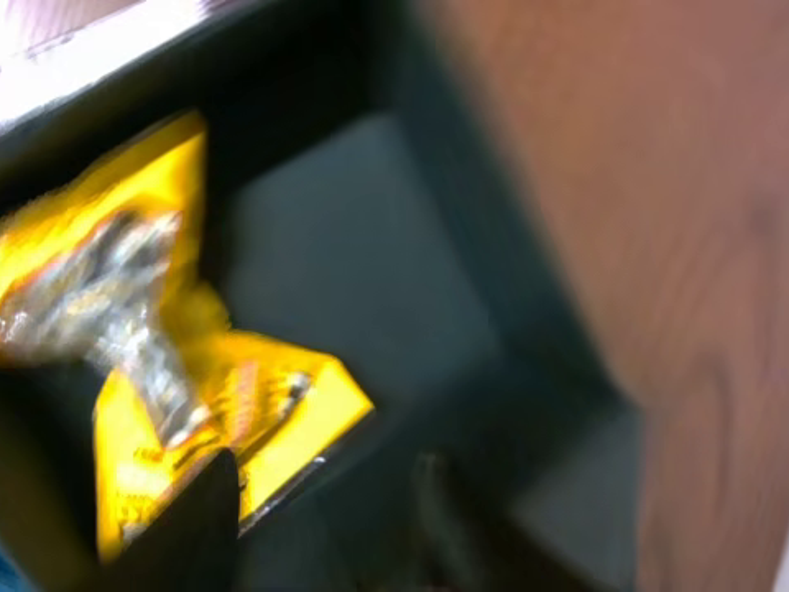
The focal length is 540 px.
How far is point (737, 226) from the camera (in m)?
0.285
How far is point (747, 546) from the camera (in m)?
0.317
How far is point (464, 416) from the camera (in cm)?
23.8
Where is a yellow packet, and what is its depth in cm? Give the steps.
Pixel: (281, 393)
Edge pixels: (95, 465), (362, 394)
Apparent size = sqrt((362 - 95)^2 + (465 - 394)^2) = 276 px
Actual size: about 10.4 cm
Depth = focal length * actual size / apparent size = 540 * 10.4 / 276 = 20.3 cm
